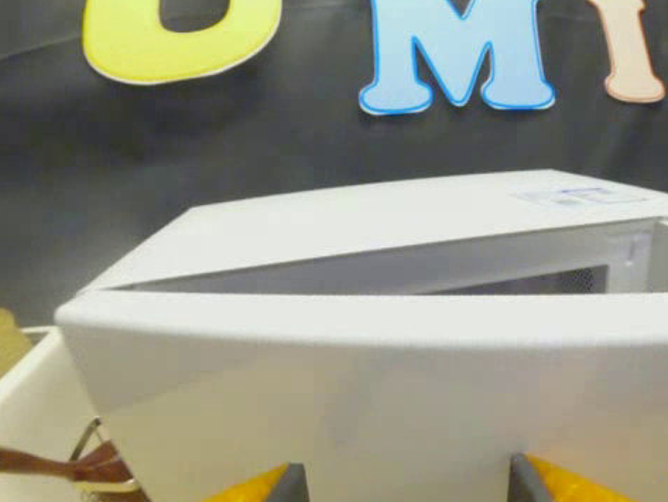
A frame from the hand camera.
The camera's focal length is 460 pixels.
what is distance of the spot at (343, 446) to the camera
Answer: 14.6 cm
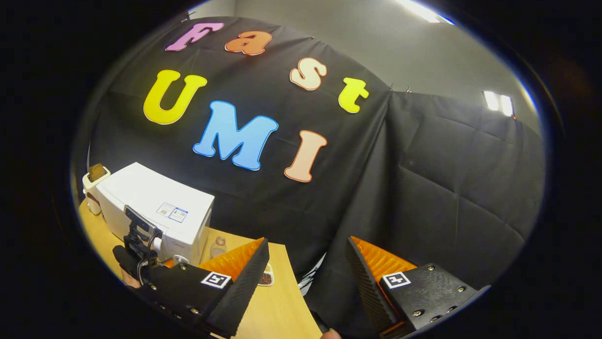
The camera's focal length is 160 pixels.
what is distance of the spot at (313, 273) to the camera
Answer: 92.4 cm
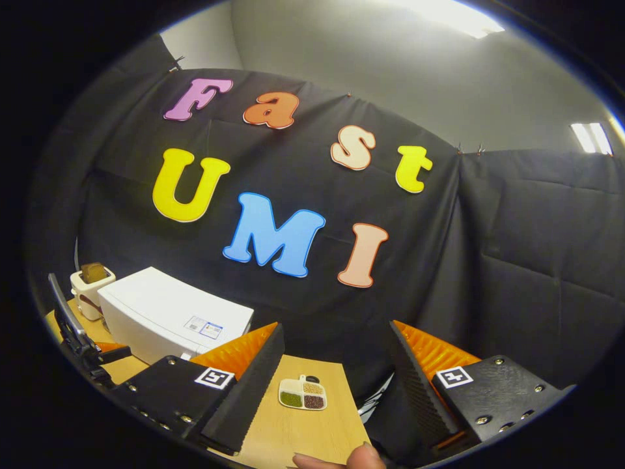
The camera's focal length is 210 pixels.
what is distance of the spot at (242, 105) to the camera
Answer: 71.8 cm
